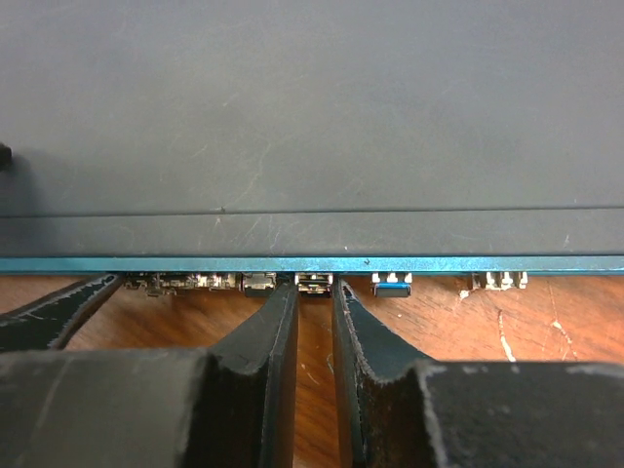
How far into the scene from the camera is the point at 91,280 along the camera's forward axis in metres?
0.123

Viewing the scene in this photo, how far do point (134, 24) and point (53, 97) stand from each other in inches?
1.73

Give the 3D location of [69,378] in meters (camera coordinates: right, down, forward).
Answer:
(-0.021, 0.012, 0.032)

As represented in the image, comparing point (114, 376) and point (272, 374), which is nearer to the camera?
point (114, 376)

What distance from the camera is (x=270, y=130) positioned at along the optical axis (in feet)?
0.470

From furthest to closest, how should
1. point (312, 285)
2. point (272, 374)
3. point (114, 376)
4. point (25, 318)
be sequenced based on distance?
1. point (312, 285)
2. point (25, 318)
3. point (272, 374)
4. point (114, 376)

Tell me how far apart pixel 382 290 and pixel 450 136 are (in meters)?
0.061

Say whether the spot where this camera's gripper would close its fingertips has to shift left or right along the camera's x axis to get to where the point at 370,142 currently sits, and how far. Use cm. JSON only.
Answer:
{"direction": "right", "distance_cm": 2.0}

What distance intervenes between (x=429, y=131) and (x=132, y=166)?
11.2 cm

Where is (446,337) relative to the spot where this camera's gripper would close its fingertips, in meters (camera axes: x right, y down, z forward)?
(0.055, 0.024, 0.013)

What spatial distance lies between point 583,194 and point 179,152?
14.7cm

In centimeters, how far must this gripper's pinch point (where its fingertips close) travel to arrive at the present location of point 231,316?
4.8

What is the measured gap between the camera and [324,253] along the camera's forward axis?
0.133 m

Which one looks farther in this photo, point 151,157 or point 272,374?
point 151,157

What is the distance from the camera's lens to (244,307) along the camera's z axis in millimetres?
173

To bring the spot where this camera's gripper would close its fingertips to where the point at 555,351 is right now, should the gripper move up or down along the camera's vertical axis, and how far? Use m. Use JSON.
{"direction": "down", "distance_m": 0.028}

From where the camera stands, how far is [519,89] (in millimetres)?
141

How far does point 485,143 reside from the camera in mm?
137

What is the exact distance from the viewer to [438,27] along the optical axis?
0.480ft

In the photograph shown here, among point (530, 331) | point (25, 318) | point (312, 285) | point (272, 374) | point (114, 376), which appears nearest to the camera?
point (114, 376)

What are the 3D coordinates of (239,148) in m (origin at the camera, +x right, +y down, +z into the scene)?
(-0.030, -0.034, 0.143)

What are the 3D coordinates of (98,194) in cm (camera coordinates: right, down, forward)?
(-8.3, -1.7, 14.3)

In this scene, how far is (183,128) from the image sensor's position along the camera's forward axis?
0.479ft

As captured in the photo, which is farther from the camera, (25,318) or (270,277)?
(270,277)

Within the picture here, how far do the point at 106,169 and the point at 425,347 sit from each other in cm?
14.7

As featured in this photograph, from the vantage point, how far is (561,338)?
15.8 cm

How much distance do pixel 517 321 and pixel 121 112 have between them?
182 millimetres
